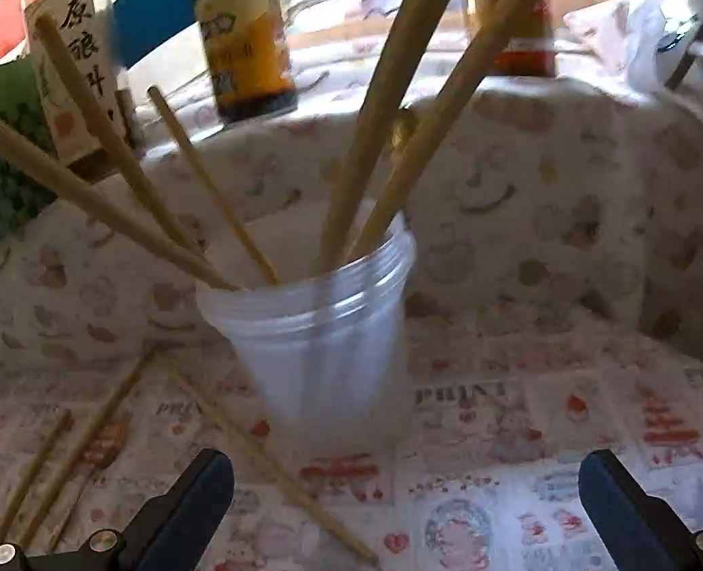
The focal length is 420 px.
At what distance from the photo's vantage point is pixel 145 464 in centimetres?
21.4

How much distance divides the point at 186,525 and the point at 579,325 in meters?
0.25

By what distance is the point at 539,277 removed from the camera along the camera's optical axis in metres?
0.27

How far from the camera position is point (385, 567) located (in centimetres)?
14.0

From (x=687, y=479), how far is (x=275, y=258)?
236 millimetres

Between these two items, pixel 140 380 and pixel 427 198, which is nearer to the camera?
pixel 427 198

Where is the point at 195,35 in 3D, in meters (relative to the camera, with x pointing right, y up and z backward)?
(-0.125, 0.193, -0.262)

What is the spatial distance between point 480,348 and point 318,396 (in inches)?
4.79

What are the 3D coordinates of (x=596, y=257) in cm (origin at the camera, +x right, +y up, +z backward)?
(16.7, 2.3, -25.3)

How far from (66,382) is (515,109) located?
1.360 ft

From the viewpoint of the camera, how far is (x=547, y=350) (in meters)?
0.23

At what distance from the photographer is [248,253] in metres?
0.20

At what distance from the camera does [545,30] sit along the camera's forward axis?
219mm

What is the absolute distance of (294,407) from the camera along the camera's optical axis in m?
0.18

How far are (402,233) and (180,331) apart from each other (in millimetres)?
211

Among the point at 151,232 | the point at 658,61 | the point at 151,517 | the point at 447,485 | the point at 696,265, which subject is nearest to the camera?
the point at 151,517

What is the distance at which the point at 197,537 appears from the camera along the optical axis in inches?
3.09

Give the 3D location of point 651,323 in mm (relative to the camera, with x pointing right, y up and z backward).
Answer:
(247, -26, -280)

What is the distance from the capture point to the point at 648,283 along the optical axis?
0.26 metres

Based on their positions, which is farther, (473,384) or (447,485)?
(473,384)

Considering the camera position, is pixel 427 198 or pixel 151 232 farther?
pixel 427 198

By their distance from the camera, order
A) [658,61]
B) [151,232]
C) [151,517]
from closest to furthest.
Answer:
[151,517]
[151,232]
[658,61]

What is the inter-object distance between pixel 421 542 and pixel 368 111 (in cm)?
15.8
